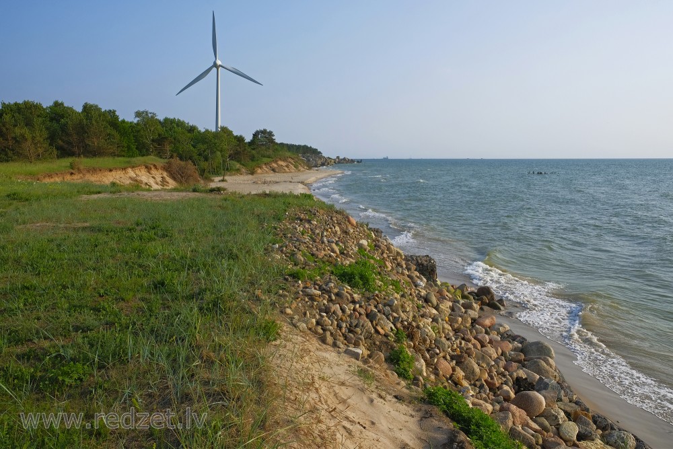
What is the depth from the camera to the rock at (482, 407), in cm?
630.3
